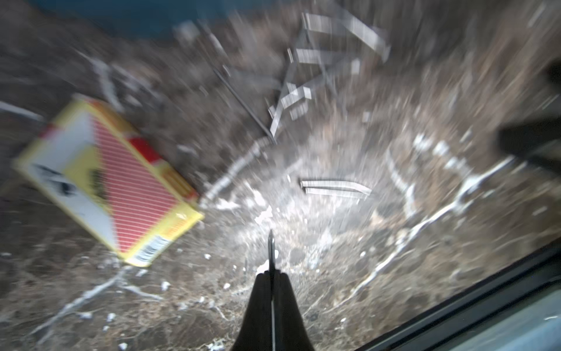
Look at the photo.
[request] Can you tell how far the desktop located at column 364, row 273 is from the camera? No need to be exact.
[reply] Somewhere near 20 centimetres.
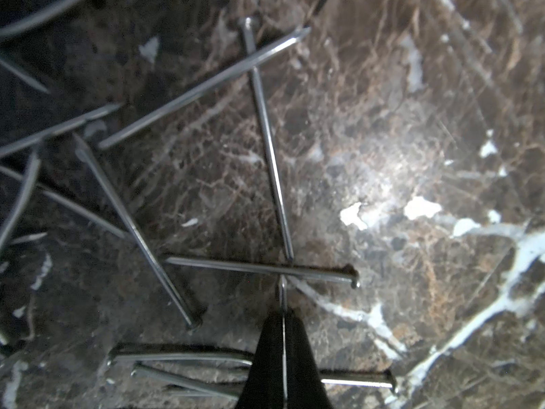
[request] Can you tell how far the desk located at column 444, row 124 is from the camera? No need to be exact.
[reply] Somewhere near 7 centimetres.
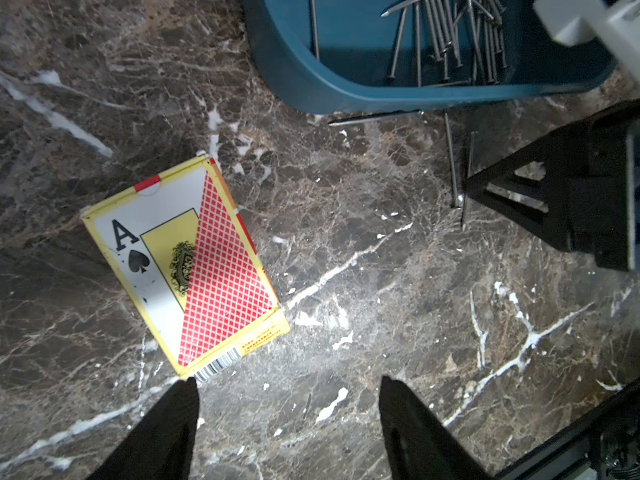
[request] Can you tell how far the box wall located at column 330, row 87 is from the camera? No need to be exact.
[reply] Somewhere near 11 centimetres.
